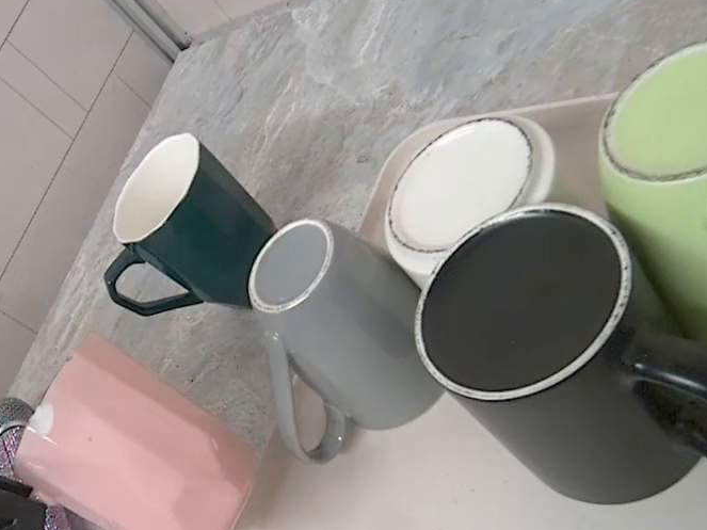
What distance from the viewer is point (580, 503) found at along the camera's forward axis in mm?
338

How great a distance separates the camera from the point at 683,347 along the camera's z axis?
26.3 cm

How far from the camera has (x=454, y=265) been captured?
31.4 cm

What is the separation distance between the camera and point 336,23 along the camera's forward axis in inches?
26.68

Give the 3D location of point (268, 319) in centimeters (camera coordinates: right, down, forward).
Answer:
(-4.6, 2.7, 36.0)

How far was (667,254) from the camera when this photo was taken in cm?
29.0

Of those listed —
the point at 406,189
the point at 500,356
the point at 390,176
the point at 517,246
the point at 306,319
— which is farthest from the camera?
the point at 390,176

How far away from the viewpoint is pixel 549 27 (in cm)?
51.6

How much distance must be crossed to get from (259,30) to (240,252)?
34.3 centimetres

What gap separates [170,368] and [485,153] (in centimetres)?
31.2

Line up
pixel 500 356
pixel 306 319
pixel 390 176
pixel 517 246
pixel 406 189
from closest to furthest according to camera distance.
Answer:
pixel 500 356, pixel 517 246, pixel 306 319, pixel 406 189, pixel 390 176

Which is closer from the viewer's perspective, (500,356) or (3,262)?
(500,356)

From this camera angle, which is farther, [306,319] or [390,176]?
[390,176]

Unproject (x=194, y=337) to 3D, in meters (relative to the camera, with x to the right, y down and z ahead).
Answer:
(-0.130, 0.056, 0.561)

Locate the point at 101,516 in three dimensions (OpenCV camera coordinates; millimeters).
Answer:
(-125, 118, 331)

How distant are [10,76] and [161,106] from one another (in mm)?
174

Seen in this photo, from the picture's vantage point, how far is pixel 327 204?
55.1 centimetres

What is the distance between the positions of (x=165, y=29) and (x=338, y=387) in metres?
0.65

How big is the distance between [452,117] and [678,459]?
0.27m

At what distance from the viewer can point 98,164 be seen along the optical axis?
847 mm

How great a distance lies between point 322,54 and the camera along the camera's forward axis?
0.67m

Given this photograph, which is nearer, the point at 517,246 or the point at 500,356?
the point at 500,356

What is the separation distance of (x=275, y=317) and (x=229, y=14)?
1.893 ft
